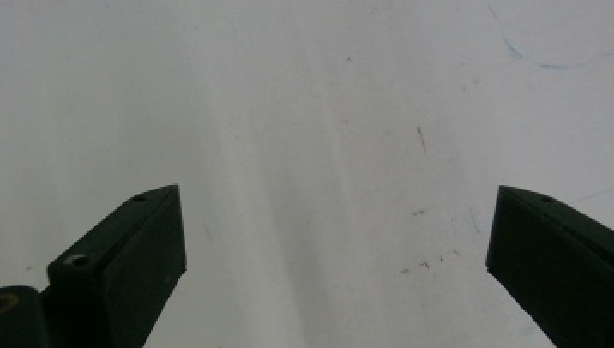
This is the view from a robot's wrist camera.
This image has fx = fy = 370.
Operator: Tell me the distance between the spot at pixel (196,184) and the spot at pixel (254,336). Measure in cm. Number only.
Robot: 8.4
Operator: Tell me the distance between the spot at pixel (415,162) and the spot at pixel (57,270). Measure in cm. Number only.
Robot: 17.4
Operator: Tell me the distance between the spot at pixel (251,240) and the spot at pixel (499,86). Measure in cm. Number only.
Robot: 15.9
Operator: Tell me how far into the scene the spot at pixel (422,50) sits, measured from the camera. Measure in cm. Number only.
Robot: 20.7
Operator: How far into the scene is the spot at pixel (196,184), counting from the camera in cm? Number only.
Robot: 19.5
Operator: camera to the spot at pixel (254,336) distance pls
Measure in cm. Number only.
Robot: 18.8
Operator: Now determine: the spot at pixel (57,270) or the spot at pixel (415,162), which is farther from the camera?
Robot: spot at pixel (415,162)
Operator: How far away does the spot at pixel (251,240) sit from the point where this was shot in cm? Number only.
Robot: 19.3
